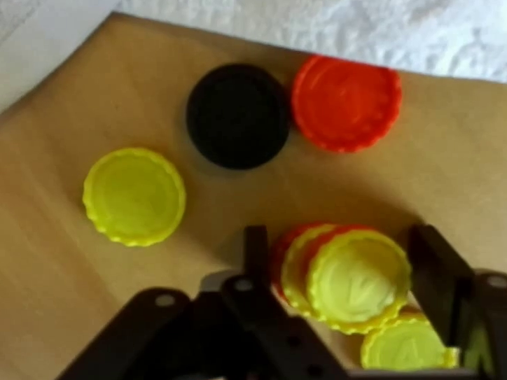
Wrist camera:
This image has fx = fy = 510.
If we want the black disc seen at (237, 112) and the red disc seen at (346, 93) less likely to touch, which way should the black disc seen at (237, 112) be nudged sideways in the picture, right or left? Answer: Left
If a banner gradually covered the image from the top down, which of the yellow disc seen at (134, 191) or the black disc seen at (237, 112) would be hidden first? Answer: The black disc
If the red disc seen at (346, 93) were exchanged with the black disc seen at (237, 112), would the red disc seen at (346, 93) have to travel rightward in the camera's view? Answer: No
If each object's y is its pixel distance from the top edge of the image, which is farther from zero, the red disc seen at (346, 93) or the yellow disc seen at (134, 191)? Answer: The yellow disc
